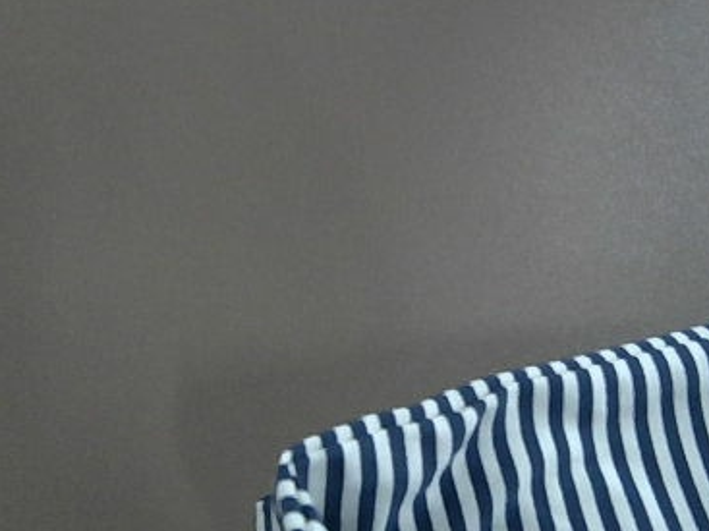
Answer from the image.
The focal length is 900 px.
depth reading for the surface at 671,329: 209 mm
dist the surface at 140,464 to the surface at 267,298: 47 mm
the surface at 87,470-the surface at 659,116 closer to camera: the surface at 87,470
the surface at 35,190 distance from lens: 222 mm
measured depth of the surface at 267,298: 212 mm
